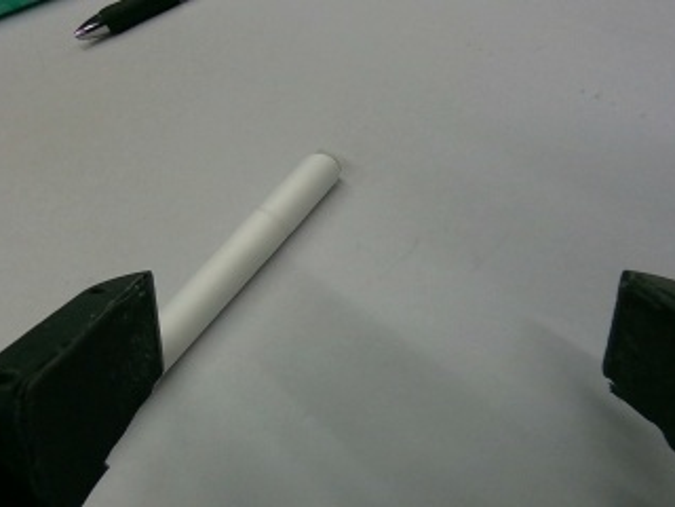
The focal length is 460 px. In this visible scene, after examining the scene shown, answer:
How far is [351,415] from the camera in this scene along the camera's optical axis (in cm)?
11.5

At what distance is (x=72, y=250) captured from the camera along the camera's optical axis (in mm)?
161

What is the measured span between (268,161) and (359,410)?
0.092 metres

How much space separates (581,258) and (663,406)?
2.24 inches

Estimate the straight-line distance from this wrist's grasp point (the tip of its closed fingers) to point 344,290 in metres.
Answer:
0.022

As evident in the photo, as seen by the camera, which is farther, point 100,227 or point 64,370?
point 100,227

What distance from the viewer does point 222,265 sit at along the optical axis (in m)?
0.137

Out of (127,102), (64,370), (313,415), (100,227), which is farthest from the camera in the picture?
(127,102)

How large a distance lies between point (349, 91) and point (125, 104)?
0.325 ft

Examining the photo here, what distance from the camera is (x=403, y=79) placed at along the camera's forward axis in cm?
17.3

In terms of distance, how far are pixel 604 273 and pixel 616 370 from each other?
4.6 centimetres

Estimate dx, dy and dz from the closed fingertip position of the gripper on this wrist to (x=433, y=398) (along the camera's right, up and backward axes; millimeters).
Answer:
(15, -29, -1)

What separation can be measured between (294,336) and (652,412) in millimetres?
83

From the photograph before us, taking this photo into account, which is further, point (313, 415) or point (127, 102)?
point (127, 102)

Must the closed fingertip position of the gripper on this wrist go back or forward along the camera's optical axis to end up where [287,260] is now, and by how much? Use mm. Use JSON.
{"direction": "forward", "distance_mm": 29}

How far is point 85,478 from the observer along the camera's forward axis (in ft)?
0.212

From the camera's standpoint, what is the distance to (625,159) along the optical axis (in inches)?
5.37

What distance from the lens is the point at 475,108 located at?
0.158 meters

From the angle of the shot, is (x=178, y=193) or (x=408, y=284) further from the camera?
(x=178, y=193)

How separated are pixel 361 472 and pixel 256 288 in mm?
60

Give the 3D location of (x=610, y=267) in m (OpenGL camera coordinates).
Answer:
(0.073, -0.004, -0.121)

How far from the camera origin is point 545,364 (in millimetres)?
112

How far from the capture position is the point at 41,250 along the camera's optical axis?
16.4 centimetres

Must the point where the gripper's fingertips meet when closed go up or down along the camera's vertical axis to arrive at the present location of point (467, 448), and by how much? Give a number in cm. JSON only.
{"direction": "down", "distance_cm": 3.9}

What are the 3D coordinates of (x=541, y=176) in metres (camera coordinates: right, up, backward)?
(0.062, 0.023, -0.139)

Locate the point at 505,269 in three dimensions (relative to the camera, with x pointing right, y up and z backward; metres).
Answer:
(0.046, -0.004, -0.126)

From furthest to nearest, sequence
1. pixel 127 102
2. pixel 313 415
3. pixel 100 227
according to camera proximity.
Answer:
pixel 127 102, pixel 100 227, pixel 313 415
